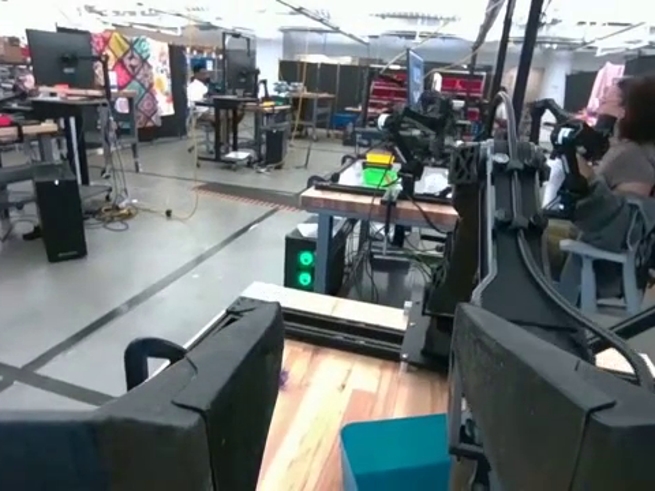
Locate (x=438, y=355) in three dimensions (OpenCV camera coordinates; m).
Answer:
(0.178, 0.175, 0.702)

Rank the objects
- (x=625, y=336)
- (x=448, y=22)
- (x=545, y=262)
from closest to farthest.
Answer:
1. (x=545, y=262)
2. (x=625, y=336)
3. (x=448, y=22)

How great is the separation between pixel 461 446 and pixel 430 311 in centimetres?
45.4

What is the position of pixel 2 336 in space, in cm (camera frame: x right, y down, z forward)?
(-167.1, 46.6, 226.2)

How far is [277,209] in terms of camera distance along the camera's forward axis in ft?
15.70

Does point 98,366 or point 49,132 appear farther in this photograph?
point 49,132

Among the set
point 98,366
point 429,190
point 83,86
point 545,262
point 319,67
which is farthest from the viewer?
point 319,67

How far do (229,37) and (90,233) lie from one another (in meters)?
3.24

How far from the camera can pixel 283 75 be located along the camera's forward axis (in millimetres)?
5703

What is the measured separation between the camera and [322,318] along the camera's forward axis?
0.82m

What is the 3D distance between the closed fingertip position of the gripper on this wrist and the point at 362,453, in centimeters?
44.1

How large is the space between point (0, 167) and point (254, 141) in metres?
3.15

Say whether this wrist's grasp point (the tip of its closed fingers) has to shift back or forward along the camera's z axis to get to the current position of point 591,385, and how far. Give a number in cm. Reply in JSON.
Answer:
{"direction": "back", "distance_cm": 4.4}

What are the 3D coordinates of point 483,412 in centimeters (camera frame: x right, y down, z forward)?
(3.2, 3.4, 8.8)

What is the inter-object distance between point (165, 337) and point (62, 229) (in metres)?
1.44

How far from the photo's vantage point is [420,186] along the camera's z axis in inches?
76.70

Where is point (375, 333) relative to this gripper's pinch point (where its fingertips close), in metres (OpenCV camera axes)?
(0.074, 0.135, 0.669)

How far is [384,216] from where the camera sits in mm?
1773

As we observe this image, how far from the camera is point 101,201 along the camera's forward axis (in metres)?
4.32

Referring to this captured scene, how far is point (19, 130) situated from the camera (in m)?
3.26

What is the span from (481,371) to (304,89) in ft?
19.57

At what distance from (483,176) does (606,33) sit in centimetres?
525.7

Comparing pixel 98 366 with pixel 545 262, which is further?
pixel 98 366

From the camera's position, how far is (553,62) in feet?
15.71

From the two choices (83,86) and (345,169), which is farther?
(83,86)

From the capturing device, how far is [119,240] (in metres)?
3.65

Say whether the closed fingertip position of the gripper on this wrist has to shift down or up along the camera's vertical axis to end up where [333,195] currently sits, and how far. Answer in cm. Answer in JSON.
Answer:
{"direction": "up", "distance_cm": 22.9}
